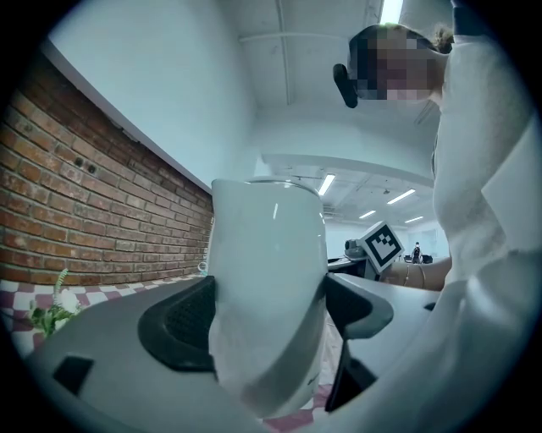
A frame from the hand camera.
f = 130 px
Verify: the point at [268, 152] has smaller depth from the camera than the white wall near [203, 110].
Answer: No.
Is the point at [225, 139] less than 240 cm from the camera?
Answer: Yes.
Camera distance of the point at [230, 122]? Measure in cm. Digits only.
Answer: 106.8
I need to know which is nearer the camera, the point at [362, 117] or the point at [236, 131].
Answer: point at [236, 131]
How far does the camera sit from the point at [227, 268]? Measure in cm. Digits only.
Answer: 7.1
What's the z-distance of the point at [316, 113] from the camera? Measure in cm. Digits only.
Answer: 153.2
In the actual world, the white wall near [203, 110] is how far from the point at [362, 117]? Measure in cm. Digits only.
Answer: 217.5
